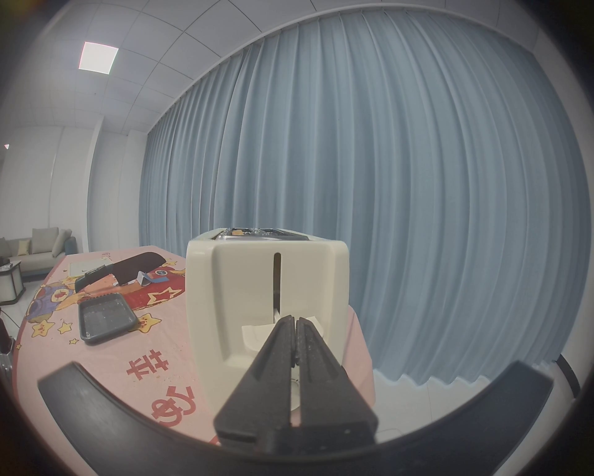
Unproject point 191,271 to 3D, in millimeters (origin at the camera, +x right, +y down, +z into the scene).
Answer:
(-59, 19, 80)

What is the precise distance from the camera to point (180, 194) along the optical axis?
1.528 metres

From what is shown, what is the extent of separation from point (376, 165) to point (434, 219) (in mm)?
387

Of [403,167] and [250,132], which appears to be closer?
[403,167]

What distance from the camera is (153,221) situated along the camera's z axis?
6.651ft

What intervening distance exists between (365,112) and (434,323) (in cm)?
119.9

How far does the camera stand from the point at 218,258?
8.6 centimetres

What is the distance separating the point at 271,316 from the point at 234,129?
1465mm

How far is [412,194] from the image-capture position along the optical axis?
0.653m

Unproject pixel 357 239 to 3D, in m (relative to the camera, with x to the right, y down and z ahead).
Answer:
(0.305, 0.010, 0.769)

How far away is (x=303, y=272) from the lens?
0.347 ft

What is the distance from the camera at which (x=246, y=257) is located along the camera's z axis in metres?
0.091

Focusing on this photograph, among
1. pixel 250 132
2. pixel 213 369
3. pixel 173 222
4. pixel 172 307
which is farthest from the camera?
pixel 173 222

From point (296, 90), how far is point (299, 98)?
0.240 feet

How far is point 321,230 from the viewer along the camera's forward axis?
854mm

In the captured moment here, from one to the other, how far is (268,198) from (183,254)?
129.7 cm

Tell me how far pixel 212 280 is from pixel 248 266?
0.022 meters

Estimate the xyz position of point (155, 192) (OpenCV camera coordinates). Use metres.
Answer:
(-2.237, -0.711, 1.979)

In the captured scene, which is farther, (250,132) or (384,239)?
(250,132)

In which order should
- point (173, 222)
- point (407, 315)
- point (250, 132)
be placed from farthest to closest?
1. point (173, 222)
2. point (250, 132)
3. point (407, 315)

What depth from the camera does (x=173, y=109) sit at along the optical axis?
178.2 centimetres

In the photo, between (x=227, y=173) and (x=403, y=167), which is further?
(x=227, y=173)

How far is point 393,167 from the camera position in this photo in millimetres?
666
